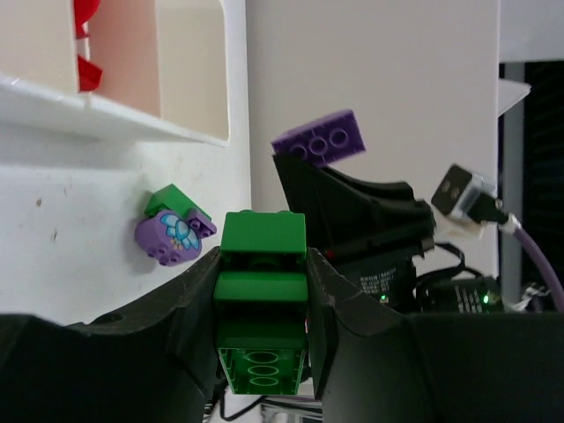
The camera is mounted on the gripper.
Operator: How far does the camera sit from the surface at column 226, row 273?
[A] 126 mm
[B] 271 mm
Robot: A
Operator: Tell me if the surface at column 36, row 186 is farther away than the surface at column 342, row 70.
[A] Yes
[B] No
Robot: B
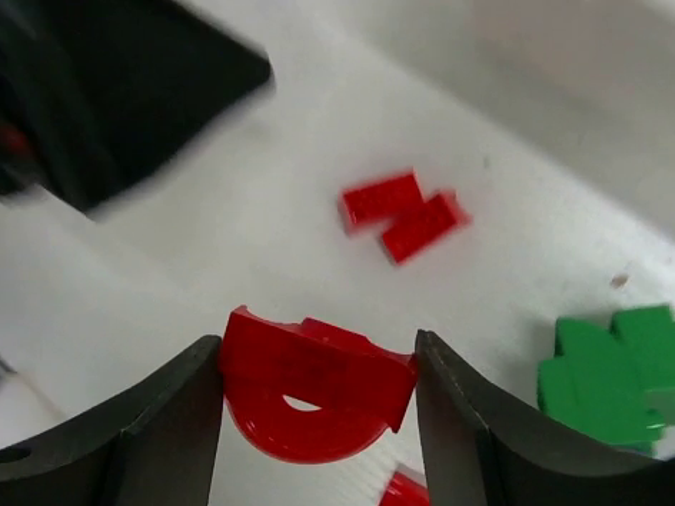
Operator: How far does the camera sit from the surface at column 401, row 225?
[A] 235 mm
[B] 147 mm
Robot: A
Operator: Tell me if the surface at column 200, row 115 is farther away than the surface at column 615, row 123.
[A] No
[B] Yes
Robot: A
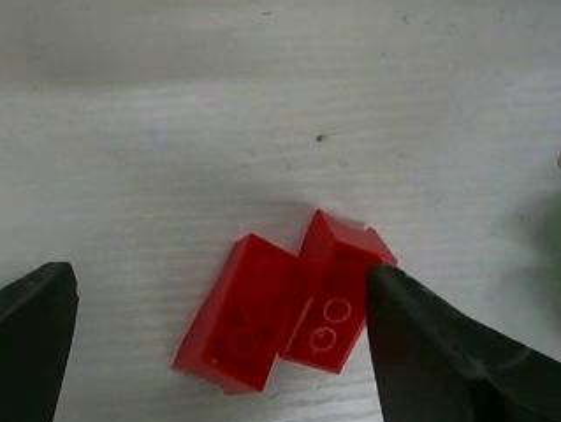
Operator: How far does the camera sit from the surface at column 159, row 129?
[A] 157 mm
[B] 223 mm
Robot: A
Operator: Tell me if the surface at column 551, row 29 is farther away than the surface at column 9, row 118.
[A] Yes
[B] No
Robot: A
